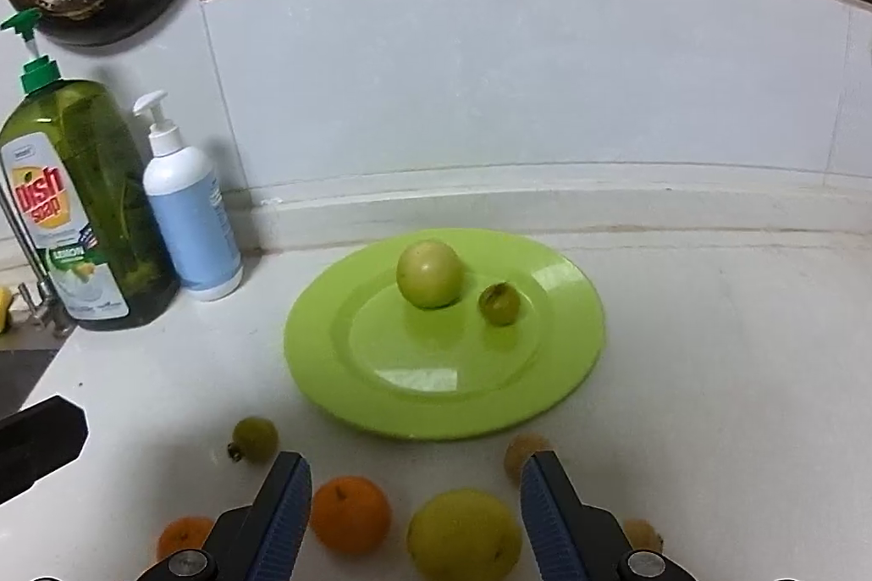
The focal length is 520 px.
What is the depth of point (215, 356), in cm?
38.6
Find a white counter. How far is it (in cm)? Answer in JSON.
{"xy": [790, 417], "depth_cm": 27.2}
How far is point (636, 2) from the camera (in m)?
0.339
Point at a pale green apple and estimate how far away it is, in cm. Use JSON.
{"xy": [430, 273], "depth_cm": 37.2}
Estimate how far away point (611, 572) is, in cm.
7.3
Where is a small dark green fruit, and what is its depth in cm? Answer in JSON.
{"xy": [499, 303], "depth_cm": 35.8}
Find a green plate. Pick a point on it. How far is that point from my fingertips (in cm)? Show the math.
Where the fingertips would meet: at (419, 466), depth ≈ 12.9 cm
Green plate: at (324, 367), depth ≈ 34.1 cm
Ahead = object depth - fingertip depth = 34.1 - 12.9 = 21.2 cm
Right of the fingertips ≈ -6.1 cm
Down from the fingertips ≈ -0.7 cm
Distance = sqrt(ahead^2 + right^2 + down^2) = sqrt(21.2^2 + (-6.1)^2 + (-0.7)^2) = 22.1 cm
